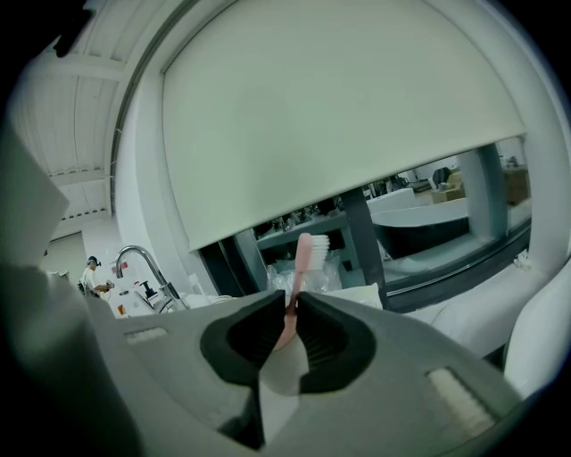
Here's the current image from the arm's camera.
Tell me how far into the scene the spot at [237, 228] sits, measured from the camera.
18 in.
Let me check the distance from the spot at [222, 247] to the spot at [291, 123].
30 in.
Say the depth of the spot at [178, 241].
23 in.
Which one's nearer, the spot at [261, 180] or the spot at [222, 247]?
The spot at [261, 180].
From where the camera sits, does the spot at [244, 228] lie nearer than the spot at [291, 123]?
No.
